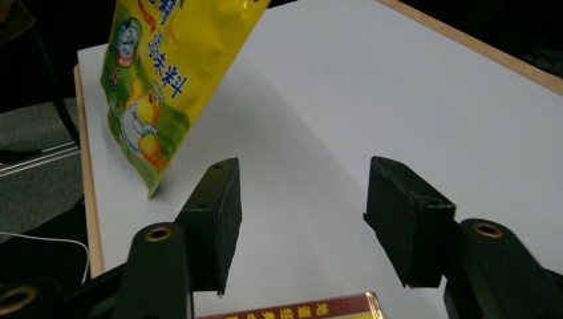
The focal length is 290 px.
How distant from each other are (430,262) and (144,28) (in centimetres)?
24.5

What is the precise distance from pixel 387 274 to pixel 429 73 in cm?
28.2

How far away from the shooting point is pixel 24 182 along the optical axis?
1.093 metres

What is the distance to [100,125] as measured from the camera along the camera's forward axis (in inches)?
12.44

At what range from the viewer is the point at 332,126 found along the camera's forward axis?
1.023 feet

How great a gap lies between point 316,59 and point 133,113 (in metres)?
0.259

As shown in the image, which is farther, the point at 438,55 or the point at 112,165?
the point at 438,55

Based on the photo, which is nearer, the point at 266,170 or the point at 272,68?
the point at 266,170

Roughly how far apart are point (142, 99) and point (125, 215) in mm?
99

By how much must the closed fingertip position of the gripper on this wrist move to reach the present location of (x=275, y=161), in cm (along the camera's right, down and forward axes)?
(-1.4, -0.5, 16.8)

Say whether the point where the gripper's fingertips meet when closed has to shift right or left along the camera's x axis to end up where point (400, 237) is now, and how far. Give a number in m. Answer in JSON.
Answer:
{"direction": "right", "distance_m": 0.024}

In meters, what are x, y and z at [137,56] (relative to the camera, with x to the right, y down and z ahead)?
(-0.116, -0.083, 0.232)

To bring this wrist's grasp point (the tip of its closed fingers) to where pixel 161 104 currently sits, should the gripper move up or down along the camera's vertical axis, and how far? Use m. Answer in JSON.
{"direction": "up", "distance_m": 0.046}

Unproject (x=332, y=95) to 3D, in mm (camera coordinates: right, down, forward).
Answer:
(62, -78, 348)

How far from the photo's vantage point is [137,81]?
23.2 cm

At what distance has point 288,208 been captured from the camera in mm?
247

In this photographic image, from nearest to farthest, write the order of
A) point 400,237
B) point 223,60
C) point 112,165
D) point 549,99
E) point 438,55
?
point 400,237 → point 223,60 → point 112,165 → point 549,99 → point 438,55

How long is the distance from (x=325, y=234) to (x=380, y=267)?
4.6 cm

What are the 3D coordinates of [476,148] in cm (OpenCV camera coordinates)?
(19.6, -1.1, 28.9)

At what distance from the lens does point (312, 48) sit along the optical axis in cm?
41.9

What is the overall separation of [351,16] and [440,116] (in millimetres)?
263

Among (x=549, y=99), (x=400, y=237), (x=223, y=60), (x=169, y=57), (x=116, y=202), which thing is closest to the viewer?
(x=400, y=237)

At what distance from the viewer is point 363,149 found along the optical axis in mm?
289

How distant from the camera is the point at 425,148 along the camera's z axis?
0.290 metres

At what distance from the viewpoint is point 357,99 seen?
342 mm

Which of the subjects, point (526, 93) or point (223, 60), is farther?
point (526, 93)

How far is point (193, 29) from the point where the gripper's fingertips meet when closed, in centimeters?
12.5
